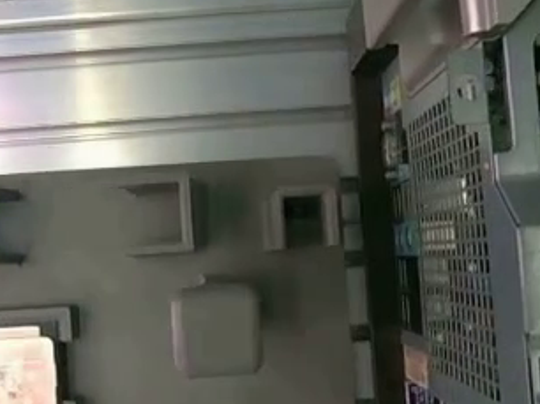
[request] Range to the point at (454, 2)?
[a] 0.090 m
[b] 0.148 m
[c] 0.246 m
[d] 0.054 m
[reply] [c] 0.246 m
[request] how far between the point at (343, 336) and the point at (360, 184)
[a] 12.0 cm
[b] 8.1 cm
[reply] [b] 8.1 cm
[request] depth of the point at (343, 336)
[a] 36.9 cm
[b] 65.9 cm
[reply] [a] 36.9 cm
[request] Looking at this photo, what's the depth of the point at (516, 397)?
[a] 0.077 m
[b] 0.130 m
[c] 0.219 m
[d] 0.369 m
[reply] [c] 0.219 m
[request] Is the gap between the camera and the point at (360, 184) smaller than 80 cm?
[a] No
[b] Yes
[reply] [b] Yes
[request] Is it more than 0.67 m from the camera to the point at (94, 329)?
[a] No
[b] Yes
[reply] [a] No
